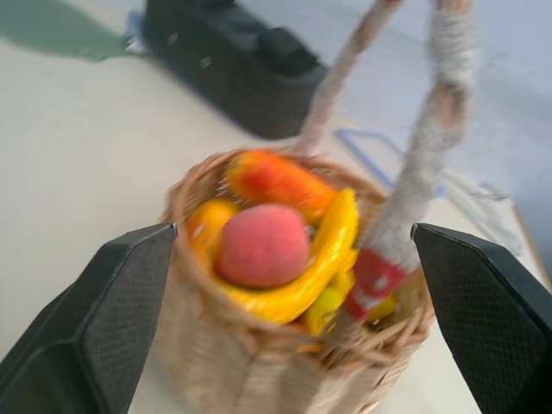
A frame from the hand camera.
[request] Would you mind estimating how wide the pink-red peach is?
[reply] That'd be about 0.057m.
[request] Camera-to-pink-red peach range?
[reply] 0.207m from the camera.
